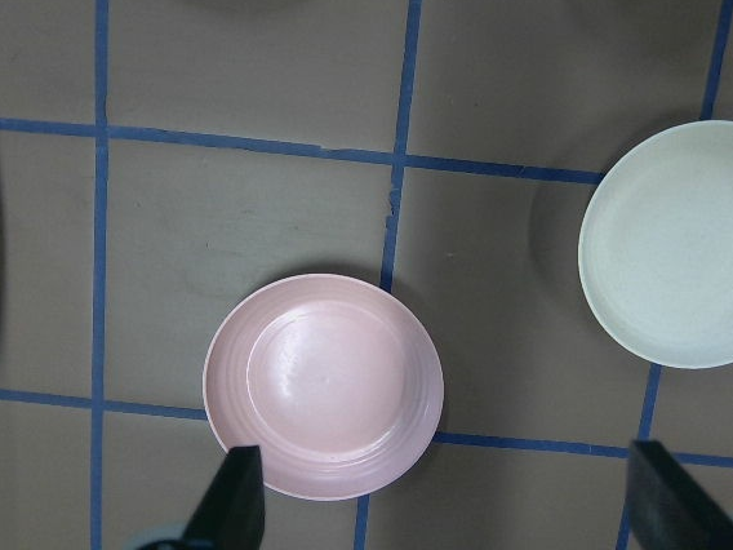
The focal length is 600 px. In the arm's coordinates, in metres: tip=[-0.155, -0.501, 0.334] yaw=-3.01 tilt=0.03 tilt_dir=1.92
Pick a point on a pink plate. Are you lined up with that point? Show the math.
Pink plate: at (323, 375)
Going straight down, the gripper lands at: (409, 253)
Gap right in the picture ≈ -0.077 m
Gap up in the picture ≈ -0.106 m
Picture right, in the arm's axes = (cos(yaw), sin(yaw)) = (cos(-3.01), sin(-3.01)) = (-0.991, -0.131)
Picture up, in the arm's axes = (-sin(yaw), cos(yaw)) = (0.131, -0.991)
Move = gap right × picture right + gap up × picture up = -0.077 × (-0.991, -0.131) + (-0.106) × (0.131, -0.991) = (0.062, 0.115) m
Goal = tip + move = (-0.155, -0.501) + (0.062, 0.115) = (-0.093, -0.386) m
Distance to move = √(0.062² + 0.115²) = 0.131 m
Lined up (within 0.02 m)? 0.131 ≥ 0.02, so no
